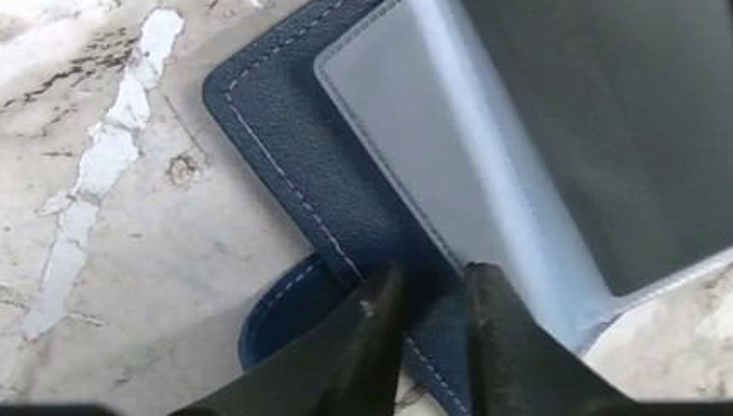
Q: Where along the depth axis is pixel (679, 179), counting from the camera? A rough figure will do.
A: 6in.
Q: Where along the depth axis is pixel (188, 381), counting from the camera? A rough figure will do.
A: 6in.
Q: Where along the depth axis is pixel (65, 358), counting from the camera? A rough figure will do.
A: 6in.
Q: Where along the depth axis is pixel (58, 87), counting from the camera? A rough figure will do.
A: 5in.
